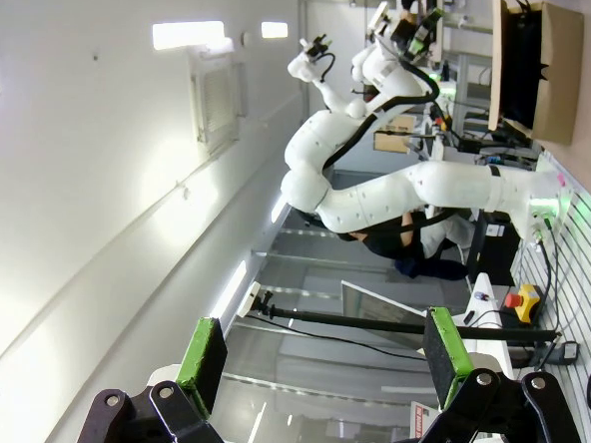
> Estimate depth: the box located at (x=551, y=62). In meters, please. A rough figure will do.
Roughly 0.4 meters
> ok so the spot at pixel (x=90, y=334) and the spot at pixel (x=184, y=106), which one is further away from the camera in this shot
The spot at pixel (x=184, y=106)
> Quick one: the spot at pixel (x=245, y=102) or the spot at pixel (x=440, y=112), which is farther out from the camera?
The spot at pixel (x=245, y=102)
> Depth-wise, the spot at pixel (x=255, y=14) or the spot at pixel (x=385, y=411): which comes first?
The spot at pixel (x=385, y=411)
